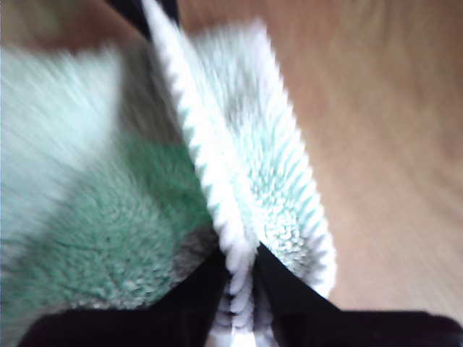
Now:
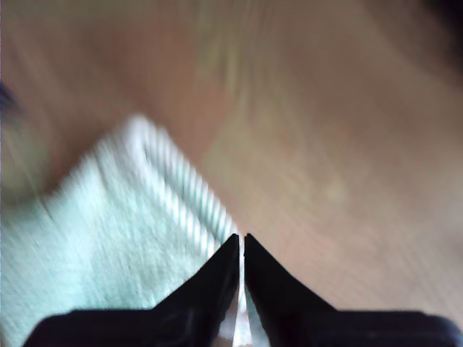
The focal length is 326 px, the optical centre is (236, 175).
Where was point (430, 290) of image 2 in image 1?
out of view
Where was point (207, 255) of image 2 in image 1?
[274, 189]
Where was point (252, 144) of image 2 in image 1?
[364, 66]
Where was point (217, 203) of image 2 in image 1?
[298, 128]
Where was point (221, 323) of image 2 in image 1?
on the gripper
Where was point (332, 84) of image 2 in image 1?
out of view
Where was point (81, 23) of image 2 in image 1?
out of view
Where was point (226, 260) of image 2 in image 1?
on the gripper
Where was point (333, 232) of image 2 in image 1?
[438, 213]
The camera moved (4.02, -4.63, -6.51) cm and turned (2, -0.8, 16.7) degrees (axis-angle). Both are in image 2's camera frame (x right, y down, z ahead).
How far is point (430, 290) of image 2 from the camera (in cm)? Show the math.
Match in image 1: out of view, so can't triangulate
Depth by eye ~ 22.9 cm
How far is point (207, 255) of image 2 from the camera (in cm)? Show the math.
Match in image 1: (274, 189)
Lens distortion: small
Without the rotation = (274, 189) rotated by (-2, 0.8, -16.7) degrees = (283, 188)
Disparity in x = 283 - 207 = 76 px
Pixels from centre = 283 - 236 = 47 px
Depth = (focal length * move right - pixels from centre * move ahead) / disparity = (326 * 4.02 - 47 * (-6.51)) / 76 = (1310.52 - (-305.97)) / 76 = 1616.49 / 76 = 21.3 cm
